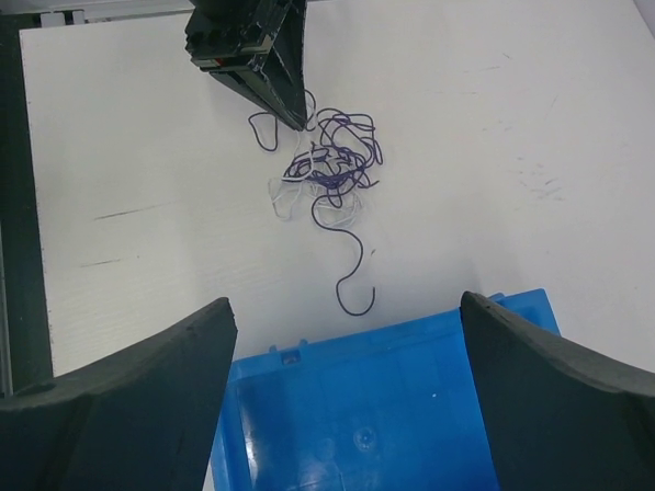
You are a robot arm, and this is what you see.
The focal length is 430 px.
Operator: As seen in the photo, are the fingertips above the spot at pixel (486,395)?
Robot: Yes.
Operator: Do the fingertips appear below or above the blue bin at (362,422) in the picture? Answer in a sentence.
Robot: The fingertips appear above the blue bin at (362,422) in the picture.
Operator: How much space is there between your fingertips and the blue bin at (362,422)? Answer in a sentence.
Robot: Measured at the fingertips, my distance to the blue bin is 228 mm.
